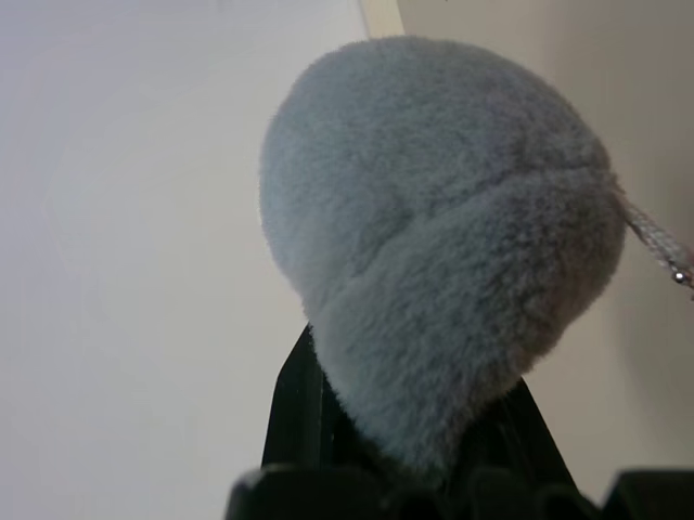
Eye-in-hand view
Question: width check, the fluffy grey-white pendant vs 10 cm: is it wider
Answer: No

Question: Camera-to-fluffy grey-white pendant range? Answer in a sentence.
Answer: The depth is 5.7 cm.

